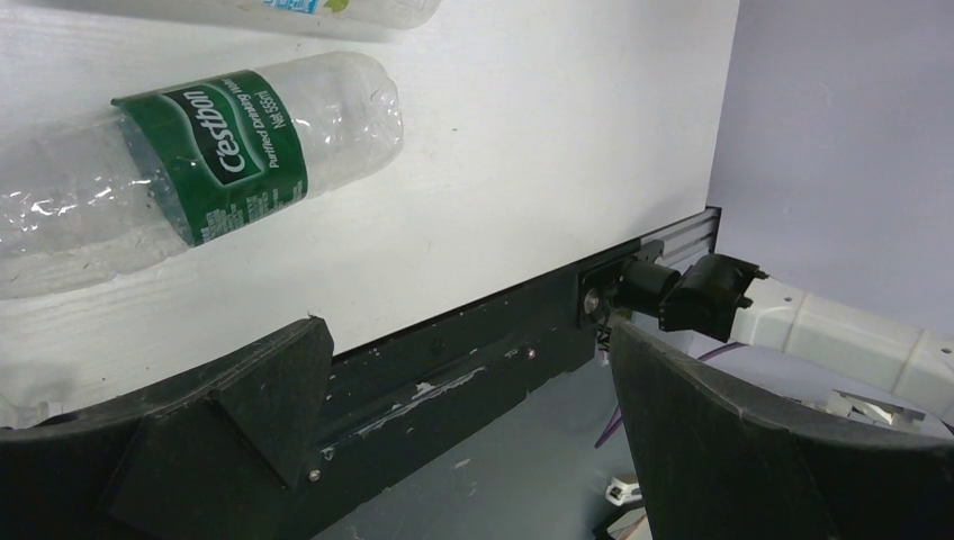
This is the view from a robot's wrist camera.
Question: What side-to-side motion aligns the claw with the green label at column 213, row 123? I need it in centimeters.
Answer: Left by 10.5 cm

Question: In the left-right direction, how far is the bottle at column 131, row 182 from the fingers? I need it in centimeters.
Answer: Left by 12.6 cm

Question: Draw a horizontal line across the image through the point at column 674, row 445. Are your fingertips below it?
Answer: No

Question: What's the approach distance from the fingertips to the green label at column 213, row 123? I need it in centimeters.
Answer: Roughly 8.8 cm

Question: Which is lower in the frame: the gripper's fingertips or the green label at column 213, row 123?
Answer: The gripper's fingertips

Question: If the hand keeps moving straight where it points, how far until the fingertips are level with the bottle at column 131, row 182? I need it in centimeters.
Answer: Roughly 5.6 cm

